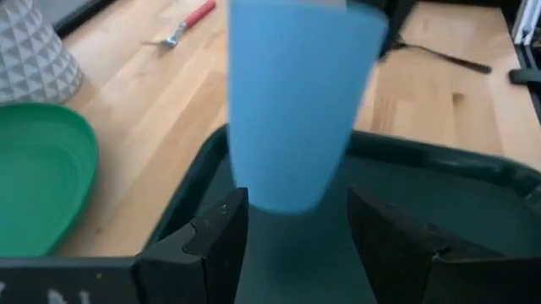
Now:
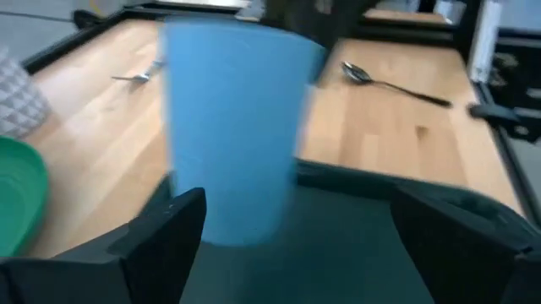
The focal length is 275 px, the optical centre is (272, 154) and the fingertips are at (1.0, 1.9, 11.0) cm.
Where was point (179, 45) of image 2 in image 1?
[243, 21]
